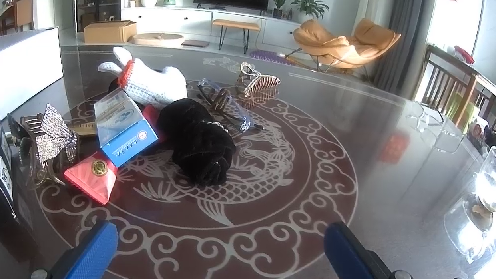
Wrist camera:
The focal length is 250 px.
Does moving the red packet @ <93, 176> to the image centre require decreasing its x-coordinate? No.
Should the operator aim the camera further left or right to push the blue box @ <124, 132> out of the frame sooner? Right.
